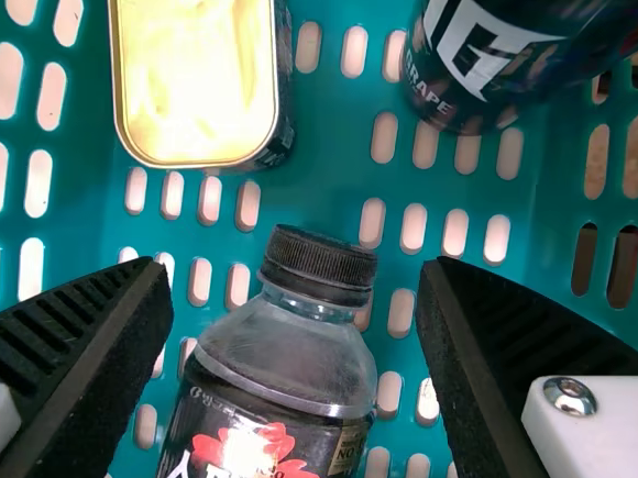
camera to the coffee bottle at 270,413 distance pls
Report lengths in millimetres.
125 millimetres
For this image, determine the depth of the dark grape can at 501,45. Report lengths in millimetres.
91 millimetres
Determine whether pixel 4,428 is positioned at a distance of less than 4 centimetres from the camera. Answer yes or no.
no
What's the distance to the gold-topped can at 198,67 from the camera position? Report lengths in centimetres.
13.9 centimetres
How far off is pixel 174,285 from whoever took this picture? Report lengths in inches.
7.9 inches
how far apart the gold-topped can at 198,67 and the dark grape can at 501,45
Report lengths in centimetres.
9.4 centimetres
